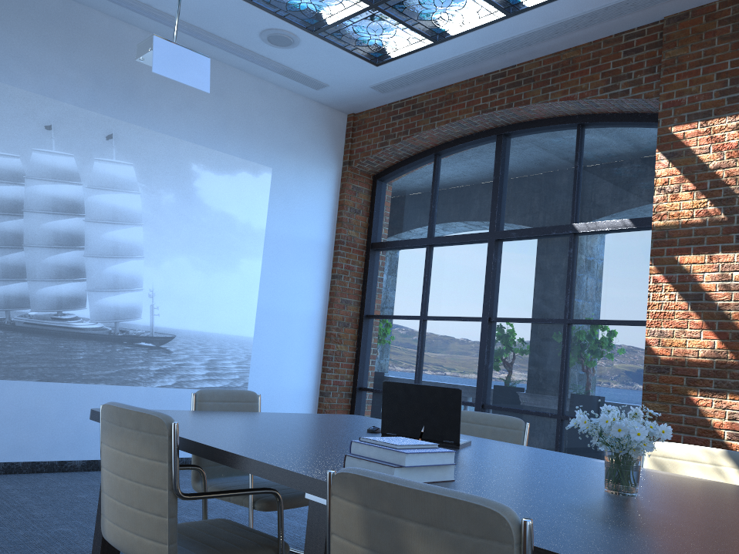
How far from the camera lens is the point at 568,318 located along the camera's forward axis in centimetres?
599

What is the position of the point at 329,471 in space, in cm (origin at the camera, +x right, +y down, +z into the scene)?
(-10, 48, 167)

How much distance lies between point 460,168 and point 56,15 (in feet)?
13.1

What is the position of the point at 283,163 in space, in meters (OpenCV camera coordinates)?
(-0.92, -1.21, 7.37)

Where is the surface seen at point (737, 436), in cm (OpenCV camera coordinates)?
(240, 104, 443)

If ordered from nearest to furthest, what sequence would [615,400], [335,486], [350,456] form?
[335,486] < [350,456] < [615,400]

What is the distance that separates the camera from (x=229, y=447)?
2512 millimetres

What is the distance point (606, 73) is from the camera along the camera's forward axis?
5605 millimetres

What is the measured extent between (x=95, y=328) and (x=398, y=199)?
11.8 feet

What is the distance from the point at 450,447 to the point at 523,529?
1.89 meters

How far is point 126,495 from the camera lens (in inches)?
99.4

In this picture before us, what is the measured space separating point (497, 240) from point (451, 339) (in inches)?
43.8

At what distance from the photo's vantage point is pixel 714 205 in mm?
4774

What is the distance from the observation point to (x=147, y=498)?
2439 mm

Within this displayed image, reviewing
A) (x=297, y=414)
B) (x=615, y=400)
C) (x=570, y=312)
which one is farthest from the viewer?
(x=570, y=312)

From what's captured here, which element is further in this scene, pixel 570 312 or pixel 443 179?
pixel 443 179

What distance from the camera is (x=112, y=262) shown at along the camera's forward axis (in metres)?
6.08

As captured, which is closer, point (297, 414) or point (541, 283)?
point (297, 414)

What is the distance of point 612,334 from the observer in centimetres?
569

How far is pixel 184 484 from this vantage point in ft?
18.7

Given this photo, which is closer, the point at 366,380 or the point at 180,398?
the point at 180,398

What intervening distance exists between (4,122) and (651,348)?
531 centimetres

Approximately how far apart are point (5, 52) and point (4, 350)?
2404 millimetres
